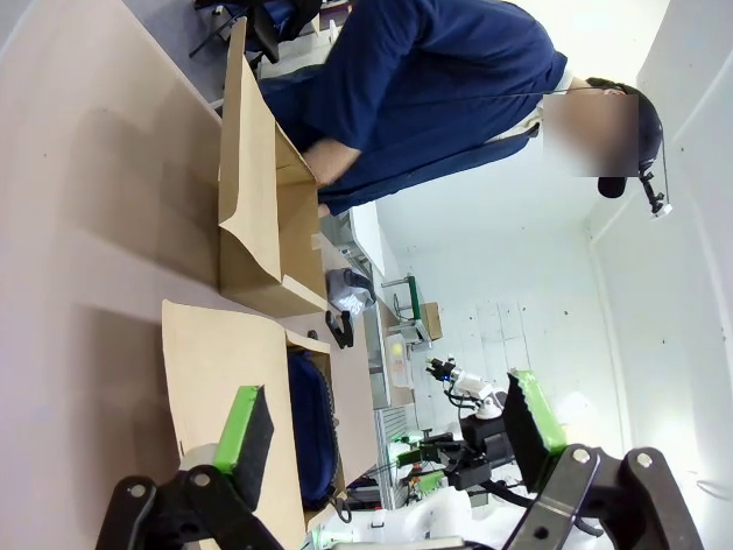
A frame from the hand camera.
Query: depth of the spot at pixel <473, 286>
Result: ~409 centimeters.
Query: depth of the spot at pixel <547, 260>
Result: ~396 centimeters.
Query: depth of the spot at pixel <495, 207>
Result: ~380 centimeters.
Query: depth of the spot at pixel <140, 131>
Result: ~38 centimeters.
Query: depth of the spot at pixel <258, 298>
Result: ~54 centimeters.
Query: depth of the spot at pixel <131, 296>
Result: ~35 centimeters.
